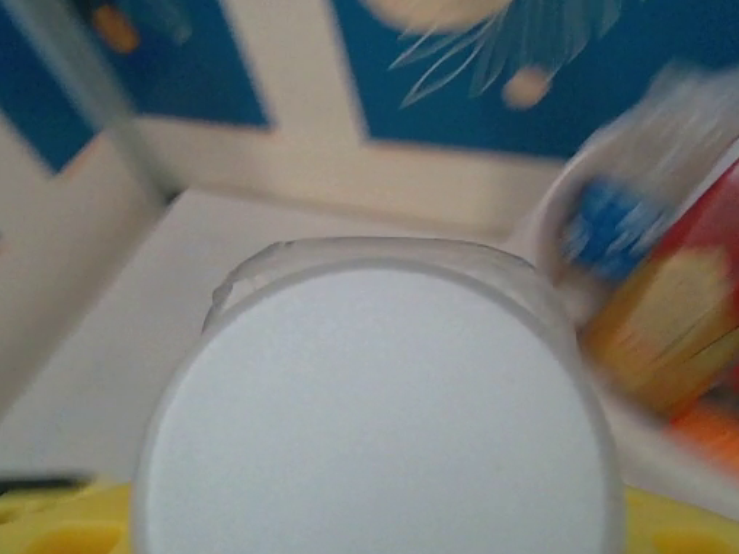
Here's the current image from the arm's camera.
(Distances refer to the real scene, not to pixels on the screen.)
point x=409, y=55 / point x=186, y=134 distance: 38.6 cm.
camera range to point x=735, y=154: 26.4 cm.
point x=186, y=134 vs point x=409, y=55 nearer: Point x=409, y=55.
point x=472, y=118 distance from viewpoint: 58.4 cm.
